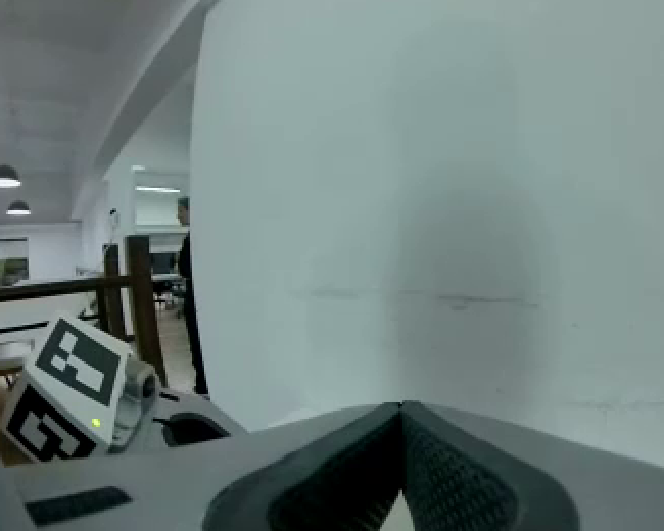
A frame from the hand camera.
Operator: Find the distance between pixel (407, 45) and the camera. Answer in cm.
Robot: 47.1 cm
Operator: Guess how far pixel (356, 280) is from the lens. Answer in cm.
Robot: 59.2 cm
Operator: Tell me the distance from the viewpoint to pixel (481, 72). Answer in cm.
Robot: 38.6 cm
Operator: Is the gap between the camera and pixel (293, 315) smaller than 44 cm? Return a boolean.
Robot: False
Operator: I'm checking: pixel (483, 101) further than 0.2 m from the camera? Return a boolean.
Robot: True
